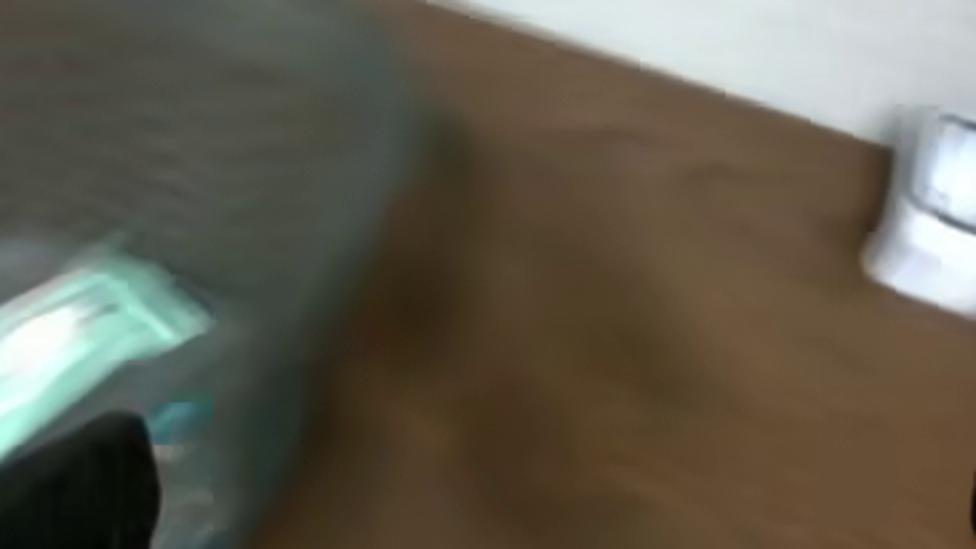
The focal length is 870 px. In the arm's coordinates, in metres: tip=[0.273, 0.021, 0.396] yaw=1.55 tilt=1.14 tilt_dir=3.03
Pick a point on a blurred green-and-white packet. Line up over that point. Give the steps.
Blurred green-and-white packet: pixel (38, 342)
Going straight down, the gripper lands: below the picture
Gap right in the picture ≈ -0.203 m
Gap up in the picture ≈ 0.170 m
Picture right, in the arm's axes = (cos(yaw), sin(yaw)) = (cos(1.55), sin(1.55)) = (0.021, 1.000)
Picture up, in the arm's axes = (-sin(yaw), cos(yaw)) = (-1.000, 0.021)
Move = gap right * picture right + gap up * picture up = -0.203 * (0.021, 1.000) + 0.170 * (-1.000, 0.021) = (-0.174, -0.199) m
Target = tip + move = (0.273, 0.021) + (-0.174, -0.199) = (0.099, -0.178) m
Distance to move = sqrt((-0.174)^2 + (-0.199)^2) = 0.264 m
Already lined up (within 0.02 m)? 0.264 >= 0.02, so no
